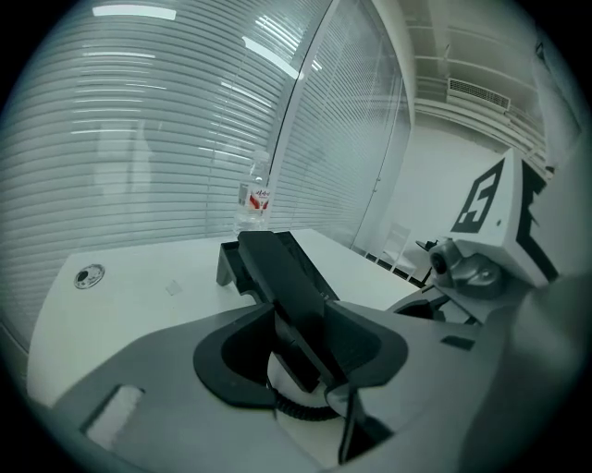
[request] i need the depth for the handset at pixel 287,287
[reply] about 0.11 m
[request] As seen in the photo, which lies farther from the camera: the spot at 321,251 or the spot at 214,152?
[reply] the spot at 321,251
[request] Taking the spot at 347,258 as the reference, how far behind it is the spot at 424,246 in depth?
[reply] about 1.20 m
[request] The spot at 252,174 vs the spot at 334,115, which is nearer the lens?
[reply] the spot at 252,174
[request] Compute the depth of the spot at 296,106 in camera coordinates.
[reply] about 0.34 m
